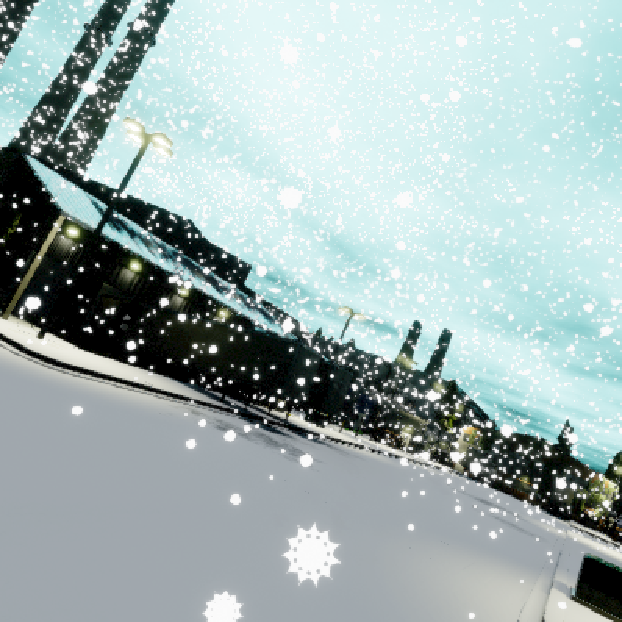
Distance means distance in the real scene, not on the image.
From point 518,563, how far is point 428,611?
10.0m

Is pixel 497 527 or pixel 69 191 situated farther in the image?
pixel 69 191

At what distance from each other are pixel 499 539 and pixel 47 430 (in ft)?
57.4

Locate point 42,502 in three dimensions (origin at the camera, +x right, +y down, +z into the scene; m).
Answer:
(-3.19, 2.30, 6.35)

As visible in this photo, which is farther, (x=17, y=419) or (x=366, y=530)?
(x=366, y=530)

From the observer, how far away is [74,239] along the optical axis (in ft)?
102

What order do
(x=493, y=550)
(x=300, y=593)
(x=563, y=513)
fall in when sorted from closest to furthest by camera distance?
1. (x=300, y=593)
2. (x=493, y=550)
3. (x=563, y=513)

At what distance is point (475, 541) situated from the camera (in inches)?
667

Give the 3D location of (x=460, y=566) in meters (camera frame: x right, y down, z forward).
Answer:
(3.67, 6.20, 12.10)

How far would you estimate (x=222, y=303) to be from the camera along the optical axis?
34.0 meters

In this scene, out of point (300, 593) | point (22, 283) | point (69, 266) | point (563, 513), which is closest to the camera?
point (300, 593)

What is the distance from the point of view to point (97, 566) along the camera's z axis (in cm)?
532

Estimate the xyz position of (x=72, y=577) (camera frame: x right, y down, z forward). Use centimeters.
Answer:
(-220, 248, 493)

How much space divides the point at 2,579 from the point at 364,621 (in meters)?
4.30

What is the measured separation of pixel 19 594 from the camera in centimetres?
437

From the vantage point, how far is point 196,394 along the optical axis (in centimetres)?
2516

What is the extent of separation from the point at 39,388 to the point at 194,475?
517 cm

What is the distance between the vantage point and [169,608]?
503cm

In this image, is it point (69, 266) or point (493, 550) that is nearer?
point (493, 550)

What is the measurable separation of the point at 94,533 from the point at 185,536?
1.36m

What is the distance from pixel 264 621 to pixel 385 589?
3313 mm

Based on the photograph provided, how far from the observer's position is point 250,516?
9226 mm

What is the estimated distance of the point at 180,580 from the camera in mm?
5711
